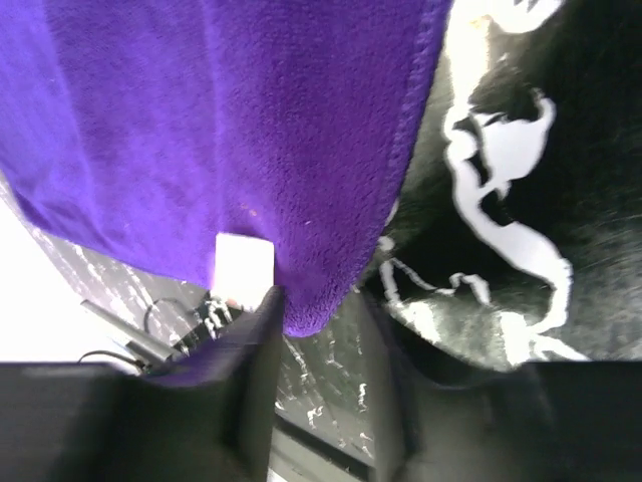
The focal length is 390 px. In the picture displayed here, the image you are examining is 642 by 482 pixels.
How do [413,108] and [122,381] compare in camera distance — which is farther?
[413,108]

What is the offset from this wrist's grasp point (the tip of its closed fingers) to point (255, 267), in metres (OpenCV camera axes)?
(-0.026, -0.011, 0.007)

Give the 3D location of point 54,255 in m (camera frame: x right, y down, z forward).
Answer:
(-0.391, 0.015, 0.562)

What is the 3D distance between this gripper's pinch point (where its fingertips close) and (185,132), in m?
0.08

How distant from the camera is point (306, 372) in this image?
9.06 inches

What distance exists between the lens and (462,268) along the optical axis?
114mm

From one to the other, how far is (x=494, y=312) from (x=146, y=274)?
286mm

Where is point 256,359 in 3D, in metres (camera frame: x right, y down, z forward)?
(-0.015, 0.024, 0.083)

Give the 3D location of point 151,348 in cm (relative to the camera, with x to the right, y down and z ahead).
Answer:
(-22.6, 13.5, 51.0)

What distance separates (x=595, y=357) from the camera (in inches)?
4.07

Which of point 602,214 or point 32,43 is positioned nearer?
point 602,214

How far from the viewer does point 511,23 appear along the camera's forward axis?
7.4 cm

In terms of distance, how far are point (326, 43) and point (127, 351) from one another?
25.06 inches

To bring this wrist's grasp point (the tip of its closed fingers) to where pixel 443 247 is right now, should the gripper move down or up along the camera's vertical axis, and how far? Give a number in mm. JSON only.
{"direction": "up", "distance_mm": 19}

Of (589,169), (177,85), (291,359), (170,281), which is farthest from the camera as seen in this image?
(170,281)

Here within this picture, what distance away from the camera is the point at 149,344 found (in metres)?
0.51

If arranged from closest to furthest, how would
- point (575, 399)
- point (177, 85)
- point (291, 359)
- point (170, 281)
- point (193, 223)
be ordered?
point (575, 399)
point (177, 85)
point (193, 223)
point (291, 359)
point (170, 281)

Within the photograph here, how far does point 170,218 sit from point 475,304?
157 millimetres

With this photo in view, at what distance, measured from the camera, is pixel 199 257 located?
20.7cm

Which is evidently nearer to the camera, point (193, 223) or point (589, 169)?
point (589, 169)

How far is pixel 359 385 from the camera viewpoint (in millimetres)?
198

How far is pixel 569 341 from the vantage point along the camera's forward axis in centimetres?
10.6

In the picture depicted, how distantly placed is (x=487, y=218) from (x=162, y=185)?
15.3 cm

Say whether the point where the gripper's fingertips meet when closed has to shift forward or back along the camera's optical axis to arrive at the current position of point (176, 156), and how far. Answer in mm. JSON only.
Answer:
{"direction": "forward", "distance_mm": 19}

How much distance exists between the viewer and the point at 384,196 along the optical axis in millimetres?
113

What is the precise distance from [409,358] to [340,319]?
0.09 m

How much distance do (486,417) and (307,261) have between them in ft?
0.36
